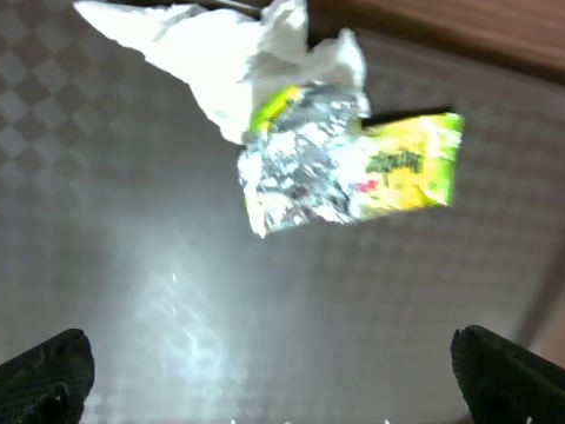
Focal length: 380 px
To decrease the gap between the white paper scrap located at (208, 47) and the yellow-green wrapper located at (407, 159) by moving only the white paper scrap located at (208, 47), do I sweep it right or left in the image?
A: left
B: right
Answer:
B
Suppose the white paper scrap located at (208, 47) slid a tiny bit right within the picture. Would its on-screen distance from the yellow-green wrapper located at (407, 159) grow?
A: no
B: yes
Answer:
A
